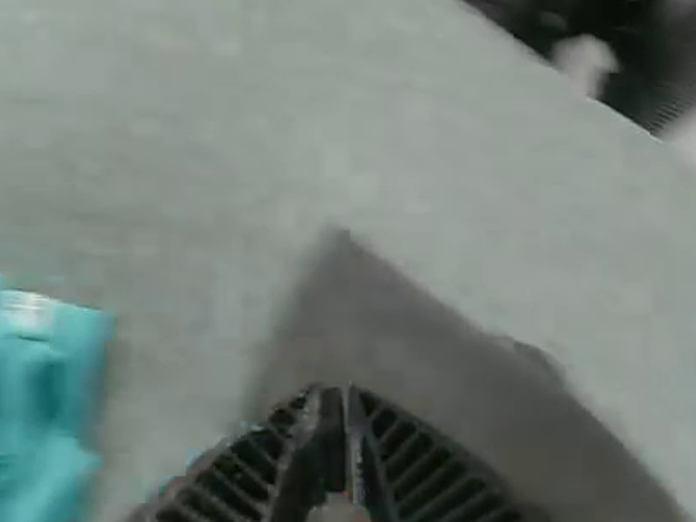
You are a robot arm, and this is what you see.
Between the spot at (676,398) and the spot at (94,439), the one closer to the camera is the spot at (94,439).
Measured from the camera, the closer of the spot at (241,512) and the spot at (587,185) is the spot at (241,512).
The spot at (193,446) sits 29 cm from the camera.
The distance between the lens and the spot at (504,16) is 140 cm.
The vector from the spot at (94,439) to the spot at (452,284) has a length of 17 cm.
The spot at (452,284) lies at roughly 36 cm from the camera.
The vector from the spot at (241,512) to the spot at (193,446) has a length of 19 cm.
